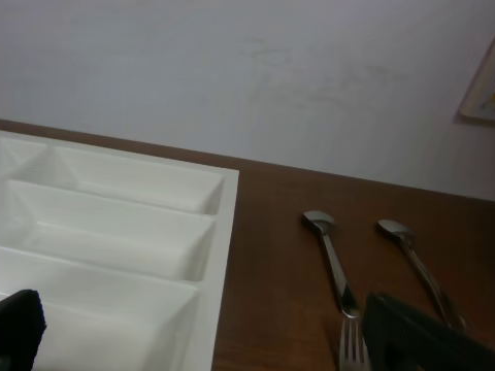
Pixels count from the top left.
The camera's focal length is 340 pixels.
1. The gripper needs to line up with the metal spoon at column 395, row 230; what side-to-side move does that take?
Right by 10.5 in.
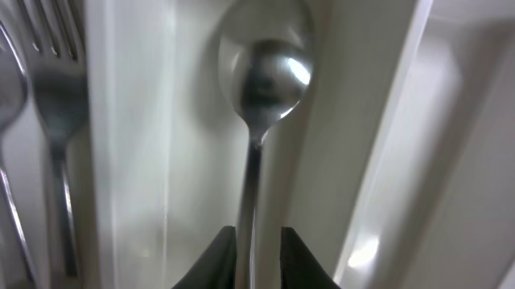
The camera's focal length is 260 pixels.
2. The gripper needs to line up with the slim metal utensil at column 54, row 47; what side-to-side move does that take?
Left by 3.5 in.
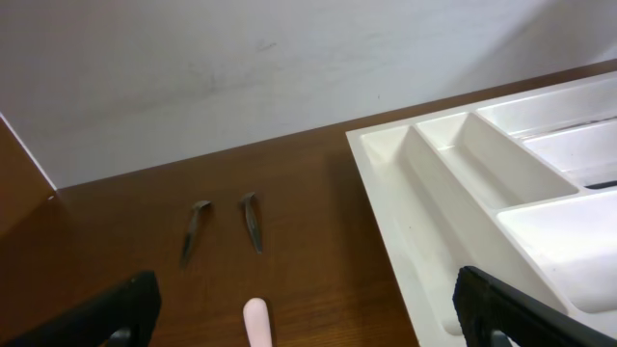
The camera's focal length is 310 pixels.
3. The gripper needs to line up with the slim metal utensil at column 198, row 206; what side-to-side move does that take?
Left by 6.5 in.
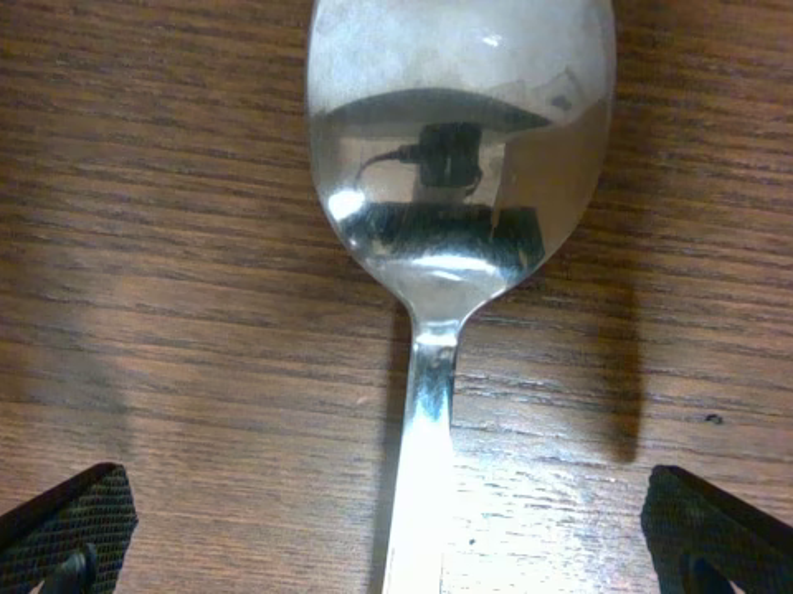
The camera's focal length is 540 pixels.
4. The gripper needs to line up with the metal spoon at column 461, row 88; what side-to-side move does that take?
Right by 0.4 in.
